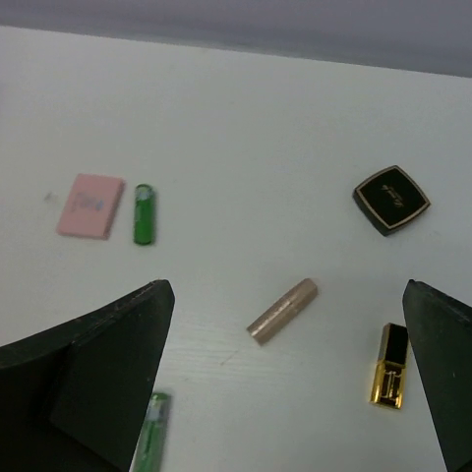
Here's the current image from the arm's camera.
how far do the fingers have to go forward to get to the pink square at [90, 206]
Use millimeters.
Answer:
218 millimeters
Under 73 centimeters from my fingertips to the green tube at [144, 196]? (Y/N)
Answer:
Y
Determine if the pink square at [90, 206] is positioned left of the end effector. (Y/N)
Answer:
Y
